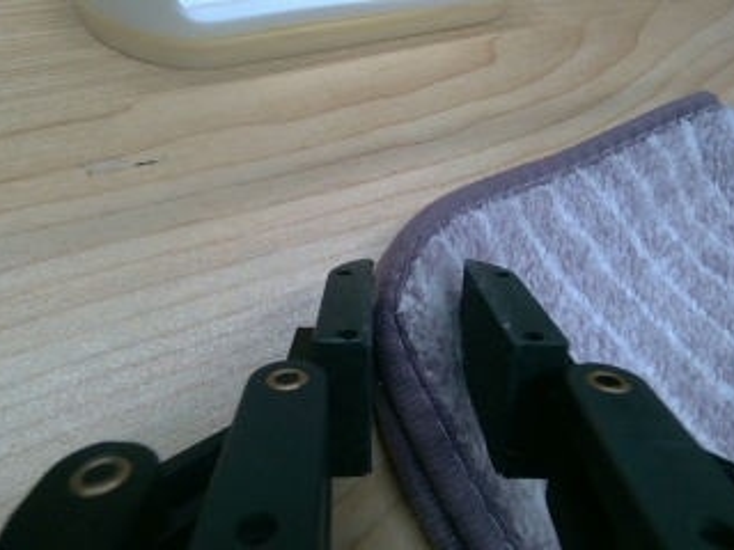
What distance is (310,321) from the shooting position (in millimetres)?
114

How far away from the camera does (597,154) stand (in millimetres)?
146

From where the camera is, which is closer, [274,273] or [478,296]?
[478,296]

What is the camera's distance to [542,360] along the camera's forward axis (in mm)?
72

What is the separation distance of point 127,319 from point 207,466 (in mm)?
52

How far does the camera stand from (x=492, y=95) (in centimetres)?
17.4

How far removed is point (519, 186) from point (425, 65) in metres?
0.072

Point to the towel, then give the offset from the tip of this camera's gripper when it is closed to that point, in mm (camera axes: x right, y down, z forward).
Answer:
(627, 285), offset (52, -5, 4)

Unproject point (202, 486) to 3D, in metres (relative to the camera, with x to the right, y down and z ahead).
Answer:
(-0.021, 0.028, 0.065)

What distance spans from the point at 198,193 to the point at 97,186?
0.024 meters

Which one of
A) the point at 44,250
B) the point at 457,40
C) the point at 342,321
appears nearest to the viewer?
the point at 342,321

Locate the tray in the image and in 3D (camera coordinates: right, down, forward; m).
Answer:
[285,24], at (-0.025, -0.077, 0.151)

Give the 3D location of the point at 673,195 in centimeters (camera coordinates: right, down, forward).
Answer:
(9.1, -2.3, 14.6)

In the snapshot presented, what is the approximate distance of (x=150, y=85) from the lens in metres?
0.142

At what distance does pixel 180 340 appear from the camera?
0.346ft

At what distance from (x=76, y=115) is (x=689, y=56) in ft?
0.806

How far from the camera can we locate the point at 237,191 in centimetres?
12.9

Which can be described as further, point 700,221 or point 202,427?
point 700,221

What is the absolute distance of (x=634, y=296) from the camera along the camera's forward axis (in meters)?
0.116
